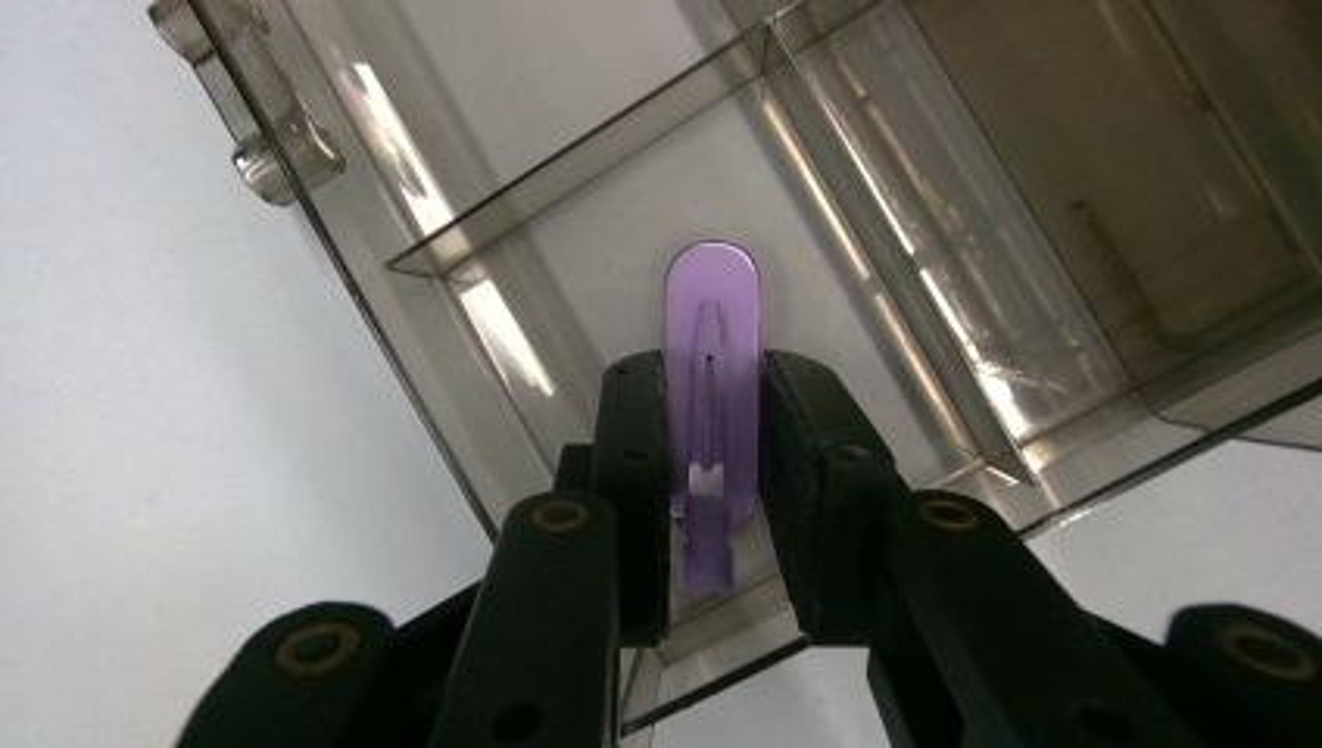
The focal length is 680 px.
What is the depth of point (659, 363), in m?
0.099
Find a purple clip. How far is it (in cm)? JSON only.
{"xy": [712, 350], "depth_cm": 8.6}
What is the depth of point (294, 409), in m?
0.120
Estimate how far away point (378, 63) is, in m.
0.115
